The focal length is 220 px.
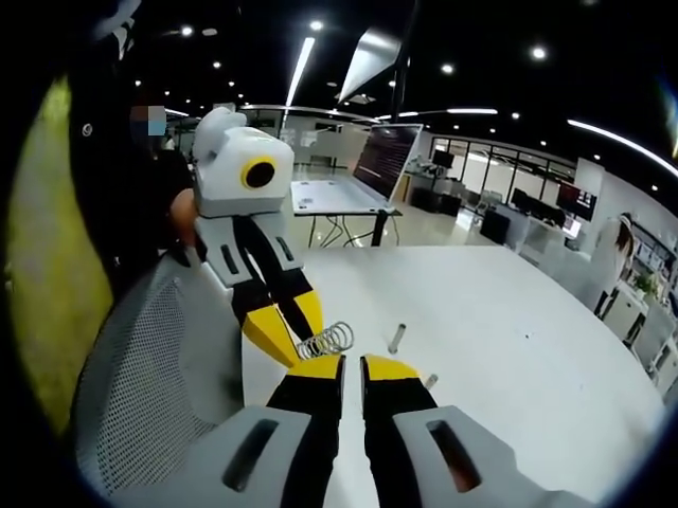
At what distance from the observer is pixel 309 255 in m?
0.598

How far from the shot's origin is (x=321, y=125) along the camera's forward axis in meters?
5.311

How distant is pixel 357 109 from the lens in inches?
199.80

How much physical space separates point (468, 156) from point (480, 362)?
6437mm

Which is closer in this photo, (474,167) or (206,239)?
(206,239)

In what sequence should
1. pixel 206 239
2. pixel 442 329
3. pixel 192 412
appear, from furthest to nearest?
pixel 442 329, pixel 192 412, pixel 206 239

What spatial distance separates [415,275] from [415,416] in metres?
0.548

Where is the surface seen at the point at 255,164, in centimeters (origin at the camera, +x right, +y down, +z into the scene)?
(-6.3, -6.3, 13.4)

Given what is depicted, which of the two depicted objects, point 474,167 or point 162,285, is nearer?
point 162,285

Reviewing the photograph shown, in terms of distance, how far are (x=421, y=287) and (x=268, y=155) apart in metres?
0.486

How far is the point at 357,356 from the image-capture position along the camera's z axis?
0.328 metres

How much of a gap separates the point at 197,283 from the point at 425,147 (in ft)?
21.609

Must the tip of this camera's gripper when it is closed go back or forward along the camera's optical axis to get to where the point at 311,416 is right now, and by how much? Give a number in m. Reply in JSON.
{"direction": "back", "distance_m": 0.067}

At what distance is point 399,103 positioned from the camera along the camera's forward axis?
0.601m

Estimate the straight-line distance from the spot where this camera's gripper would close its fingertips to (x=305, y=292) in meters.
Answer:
0.063

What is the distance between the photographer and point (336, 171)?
5.322 metres

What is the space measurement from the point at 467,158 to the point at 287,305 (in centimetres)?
658.7

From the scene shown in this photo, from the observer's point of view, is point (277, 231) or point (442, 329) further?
point (442, 329)

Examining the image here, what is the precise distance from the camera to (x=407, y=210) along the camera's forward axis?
4.611 m

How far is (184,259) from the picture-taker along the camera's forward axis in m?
0.244

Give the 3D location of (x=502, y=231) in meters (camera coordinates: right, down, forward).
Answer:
(2.966, -0.517, 3.569)

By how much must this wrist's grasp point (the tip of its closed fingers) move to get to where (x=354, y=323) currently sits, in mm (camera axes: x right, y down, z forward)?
(7, 57, 269)

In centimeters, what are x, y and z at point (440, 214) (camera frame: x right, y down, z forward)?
(212.4, -101.5, 483.9)

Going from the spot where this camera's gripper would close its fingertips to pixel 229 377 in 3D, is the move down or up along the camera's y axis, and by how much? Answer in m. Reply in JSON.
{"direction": "down", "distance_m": 0.107}

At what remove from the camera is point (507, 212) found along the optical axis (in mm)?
3563

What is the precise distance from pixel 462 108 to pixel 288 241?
5.172 m

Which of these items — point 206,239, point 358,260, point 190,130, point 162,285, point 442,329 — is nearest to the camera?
point 206,239
